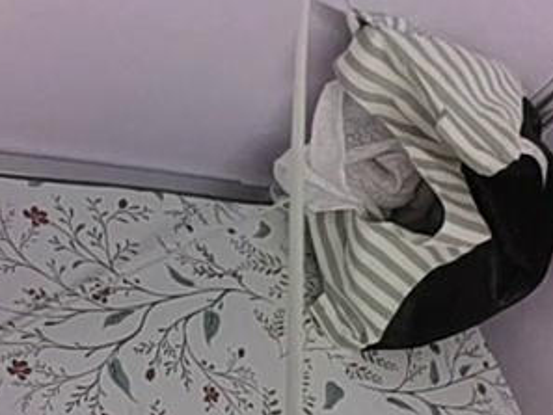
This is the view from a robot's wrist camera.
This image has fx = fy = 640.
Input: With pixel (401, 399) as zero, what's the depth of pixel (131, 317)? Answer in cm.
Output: approx. -11 cm
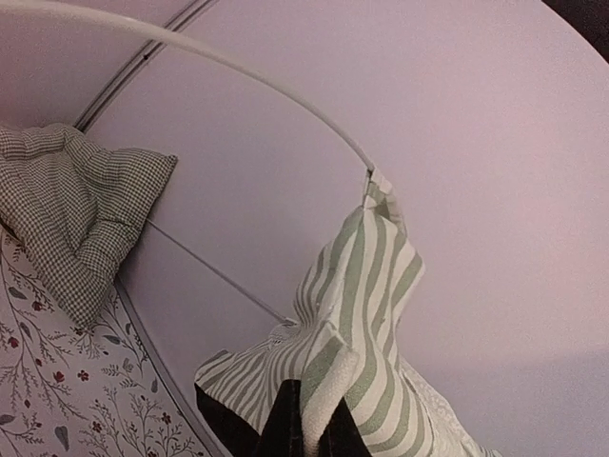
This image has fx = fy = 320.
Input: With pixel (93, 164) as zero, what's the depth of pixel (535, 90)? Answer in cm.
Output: approx. -14 cm
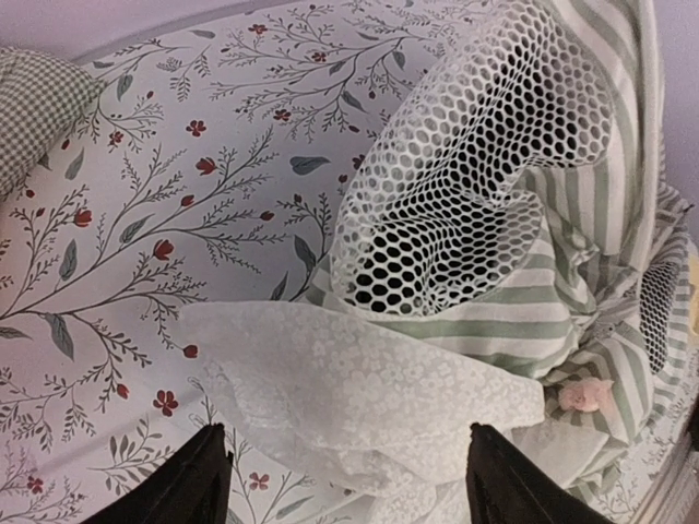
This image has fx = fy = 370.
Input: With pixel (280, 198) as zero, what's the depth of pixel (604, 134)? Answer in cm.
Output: approx. -14 cm
